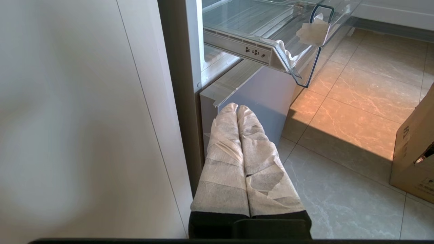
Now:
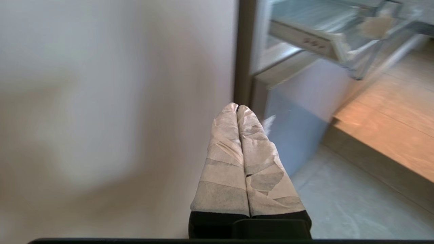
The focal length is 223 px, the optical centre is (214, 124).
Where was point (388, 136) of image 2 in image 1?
[340, 120]
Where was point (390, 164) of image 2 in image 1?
[345, 146]
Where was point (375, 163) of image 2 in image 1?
[333, 147]
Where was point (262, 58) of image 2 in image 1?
[204, 72]
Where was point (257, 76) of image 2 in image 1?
[203, 92]
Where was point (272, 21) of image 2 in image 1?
[207, 30]
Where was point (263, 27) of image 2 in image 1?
[197, 40]
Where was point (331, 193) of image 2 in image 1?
[298, 185]
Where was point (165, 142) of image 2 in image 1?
[103, 189]
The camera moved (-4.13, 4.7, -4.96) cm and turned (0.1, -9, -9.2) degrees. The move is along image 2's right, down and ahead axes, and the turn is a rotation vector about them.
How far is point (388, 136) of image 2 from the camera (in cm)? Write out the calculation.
Same point in image 1: (340, 120)
Lens distortion: small
Without the rotation = (340, 120) rotated by (-0.1, 9, 9.2) degrees = (390, 145)
Shift in y = 145 - 136 = 9 px, too small to triangulate
Estimated depth: about 132.6 cm
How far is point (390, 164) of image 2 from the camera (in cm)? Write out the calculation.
Same point in image 1: (345, 146)
Lens distortion: small
Without the rotation = (345, 146) rotated by (-0.1, 9, 9.2) degrees = (391, 175)
Shift in y = 175 - 164 = 11 px
Pixels from centre = 175 - 124 = 51 px
Depth = (focal length * move down - pixels from centre * move ahead) / shift = (223 * 4.7 - 51 * (-4.96)) / 11 = (1048.1 - (-252.96)) / 11 = 1301.06 / 11 = 118.3 cm
